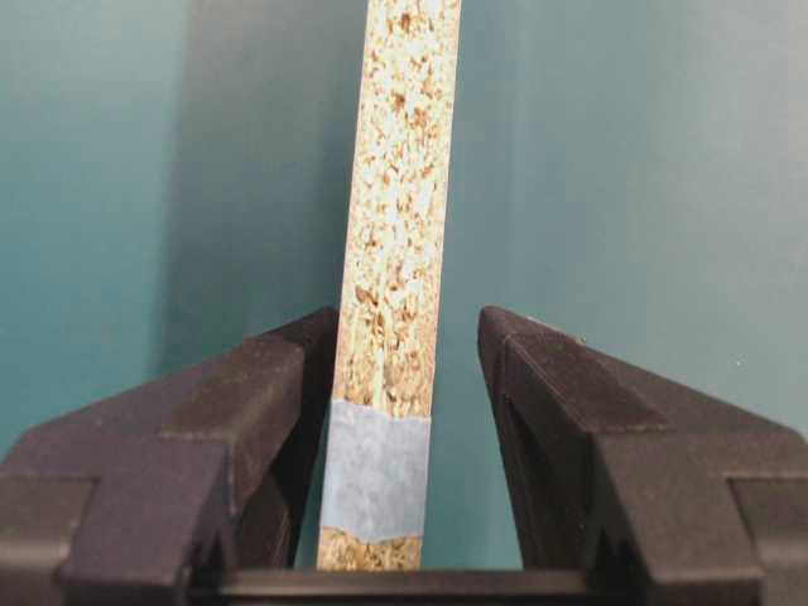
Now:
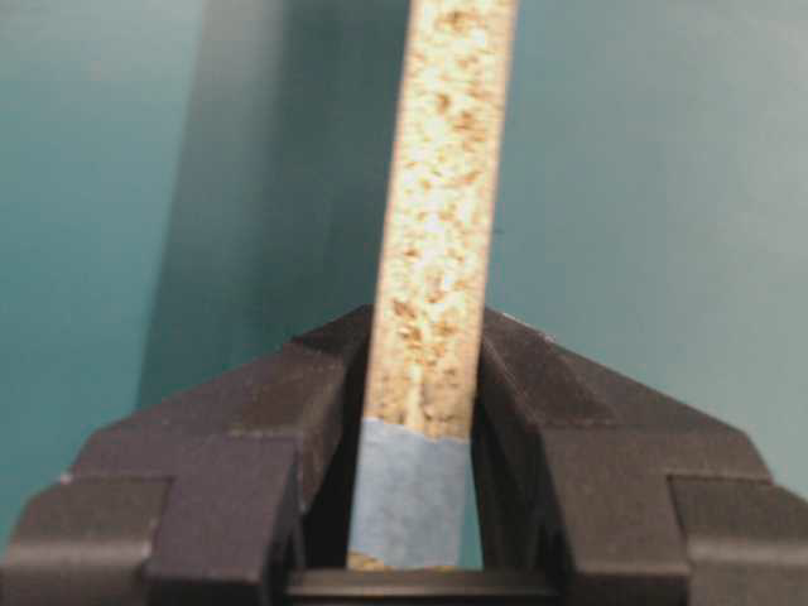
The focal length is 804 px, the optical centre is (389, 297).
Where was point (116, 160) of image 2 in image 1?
[67, 182]
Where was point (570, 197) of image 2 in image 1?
[499, 180]
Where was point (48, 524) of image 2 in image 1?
on the gripper
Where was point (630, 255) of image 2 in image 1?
[562, 231]
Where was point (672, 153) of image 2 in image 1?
[596, 130]
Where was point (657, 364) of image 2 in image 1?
[595, 333]
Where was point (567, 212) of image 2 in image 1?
[498, 195]
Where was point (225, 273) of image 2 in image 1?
[175, 279]
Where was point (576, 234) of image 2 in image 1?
[508, 215]
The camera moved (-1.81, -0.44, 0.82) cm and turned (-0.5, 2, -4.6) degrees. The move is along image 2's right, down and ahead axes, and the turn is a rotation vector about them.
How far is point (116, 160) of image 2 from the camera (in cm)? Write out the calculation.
Match in image 1: (67, 182)
Lens distortion: small
Without the rotation = (67, 182) rotated by (0.5, -2, 4.6) degrees = (44, 146)
Disparity in x = 44 - 116 = -72 px
Pixels from centre = 44 - 389 = -345 px
Depth = (focal length × move right - pixels from centre × move ahead) / disparity = (804 × (-1.81) - (-345) × 0.82) / (-72) = (-1455.24 - (-282.9)) / (-72) = -1172.34 / (-72) = 16.3 cm
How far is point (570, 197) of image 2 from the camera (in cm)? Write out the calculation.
Match in image 1: (499, 180)
Lens distortion: small
Without the rotation = (499, 180) rotated by (0.5, -2, 4.6) degrees = (480, 181)
Disparity in x = 480 - 570 = -90 px
Pixels from centre = 480 - 389 = 91 px
Depth = (focal length × move right - pixels from centre × move ahead) / disparity = (804 × (-1.81) - 91 × 0.82) / (-90) = (-1455.24 - 74.62) / (-90) = -1529.86 / (-90) = 17.0 cm
